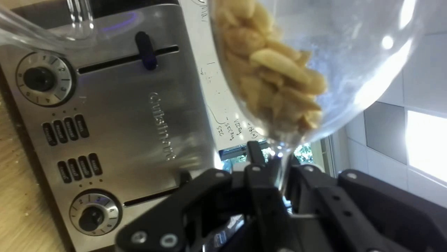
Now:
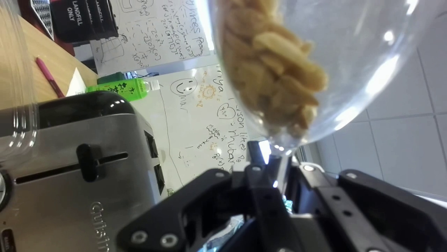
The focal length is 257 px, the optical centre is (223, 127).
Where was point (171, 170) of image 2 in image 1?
hidden
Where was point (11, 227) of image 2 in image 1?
[81, 113]
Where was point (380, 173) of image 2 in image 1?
[400, 96]
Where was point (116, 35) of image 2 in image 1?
out of view
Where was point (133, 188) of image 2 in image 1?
[187, 81]
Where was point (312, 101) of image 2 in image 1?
moved
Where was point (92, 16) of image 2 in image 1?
out of view
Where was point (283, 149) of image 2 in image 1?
moved
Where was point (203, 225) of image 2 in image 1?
on the gripper
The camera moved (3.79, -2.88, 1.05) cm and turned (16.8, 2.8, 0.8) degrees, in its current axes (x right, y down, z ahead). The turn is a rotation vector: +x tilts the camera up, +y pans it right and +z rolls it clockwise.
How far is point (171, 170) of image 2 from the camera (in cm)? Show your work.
Same point in image 1: hidden, so can't triangulate
Estimated depth ≈ 104.1 cm
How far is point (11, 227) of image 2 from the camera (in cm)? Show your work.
Same point in image 1: (81, 113)
Lens distortion: small
Without the rotation = (81, 113) rotated by (-16.8, -2.8, -0.8) degrees = (60, 193)
Disparity in x = 60 − 11 = 49 px
Pixels from centre = 60 − 223 = -163 px
Depth = (focal length × move right − pixels from centre × move ahead) ÷ disparity = (257 × 3.79 − (-163) × 1.05) ÷ 49 = (974.03 − (-171.15)) ÷ 49 = 1145.18 ÷ 49 = 23.4 cm
